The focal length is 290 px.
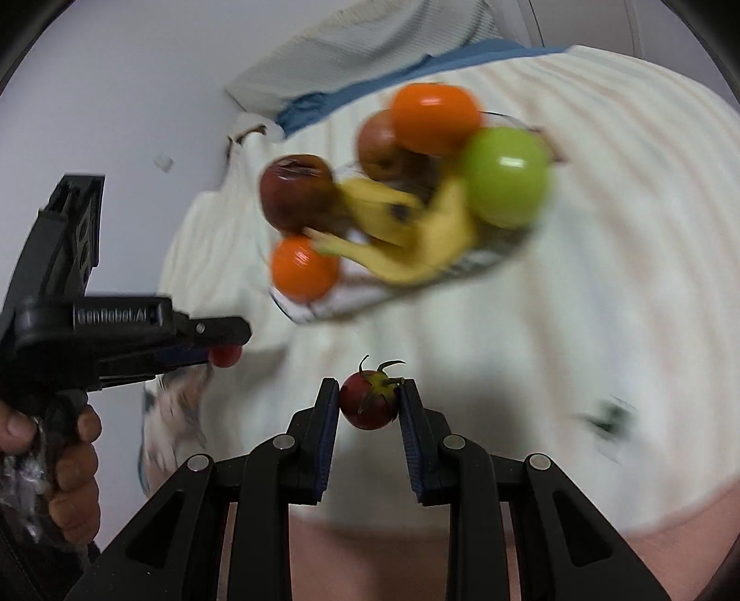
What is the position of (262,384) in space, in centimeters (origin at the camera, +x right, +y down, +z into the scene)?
(-8.8, 6.8, 21.7)

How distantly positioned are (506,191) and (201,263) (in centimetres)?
37.4

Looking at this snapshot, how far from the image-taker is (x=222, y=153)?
115.8cm

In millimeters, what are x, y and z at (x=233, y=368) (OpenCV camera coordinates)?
(-124, 61, 235)

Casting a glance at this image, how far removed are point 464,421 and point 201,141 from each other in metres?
1.50

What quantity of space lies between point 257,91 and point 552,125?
1674 mm

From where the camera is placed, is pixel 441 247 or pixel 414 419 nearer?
pixel 414 419

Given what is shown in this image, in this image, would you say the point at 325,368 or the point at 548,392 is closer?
the point at 548,392

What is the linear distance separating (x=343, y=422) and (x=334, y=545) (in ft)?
0.29

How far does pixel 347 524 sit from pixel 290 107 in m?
1.71

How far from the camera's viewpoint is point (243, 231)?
342 mm

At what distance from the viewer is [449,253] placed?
173 millimetres

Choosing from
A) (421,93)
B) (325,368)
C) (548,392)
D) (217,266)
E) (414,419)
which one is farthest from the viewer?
(217,266)

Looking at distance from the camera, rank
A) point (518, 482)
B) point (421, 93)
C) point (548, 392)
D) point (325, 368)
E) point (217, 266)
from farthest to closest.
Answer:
point (217, 266) > point (325, 368) > point (421, 93) > point (548, 392) > point (518, 482)

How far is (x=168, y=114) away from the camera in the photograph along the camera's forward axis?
2.797 ft

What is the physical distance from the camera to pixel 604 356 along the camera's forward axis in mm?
98

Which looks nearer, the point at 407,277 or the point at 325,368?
the point at 407,277

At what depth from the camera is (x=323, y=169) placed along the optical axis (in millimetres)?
205

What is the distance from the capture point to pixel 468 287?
0.17 metres

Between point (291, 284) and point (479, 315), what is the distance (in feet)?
0.49

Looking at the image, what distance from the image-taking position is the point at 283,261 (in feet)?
0.76

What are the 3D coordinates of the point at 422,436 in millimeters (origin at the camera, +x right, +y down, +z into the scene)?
(16, 42, 81)

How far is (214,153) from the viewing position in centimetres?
111.5
